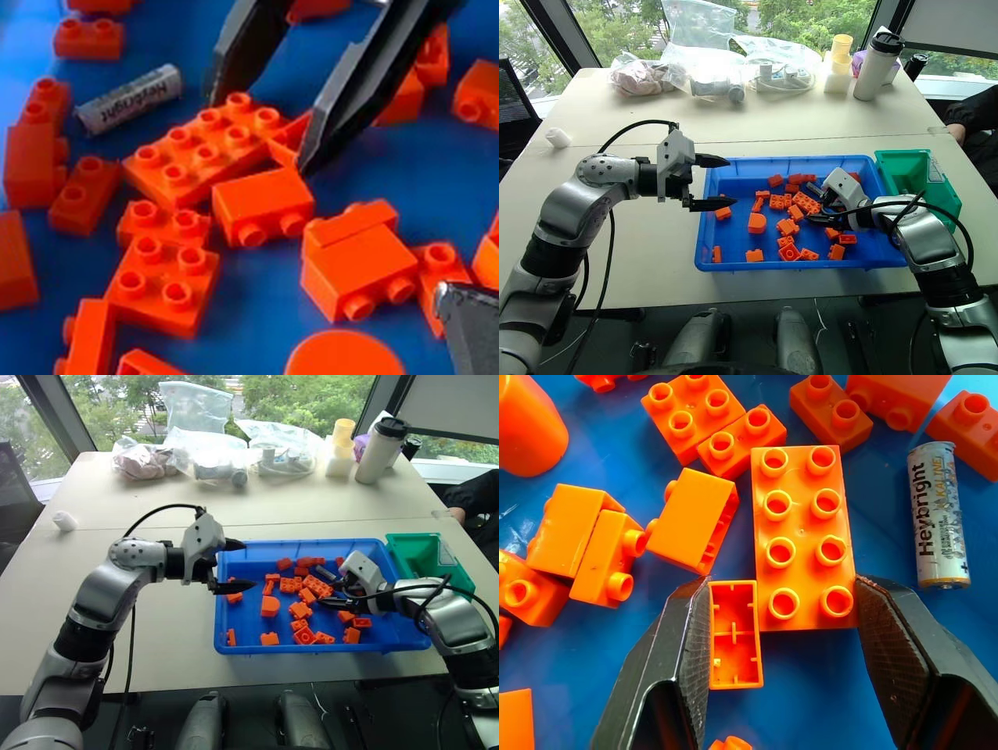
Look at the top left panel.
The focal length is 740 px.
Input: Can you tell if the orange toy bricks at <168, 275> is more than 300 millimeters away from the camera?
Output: No
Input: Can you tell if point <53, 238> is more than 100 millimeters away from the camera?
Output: Yes
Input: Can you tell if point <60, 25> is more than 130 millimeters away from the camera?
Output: Yes
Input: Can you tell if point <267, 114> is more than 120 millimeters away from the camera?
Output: Yes
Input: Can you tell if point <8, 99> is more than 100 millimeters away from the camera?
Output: Yes
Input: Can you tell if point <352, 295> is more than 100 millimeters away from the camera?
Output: Yes
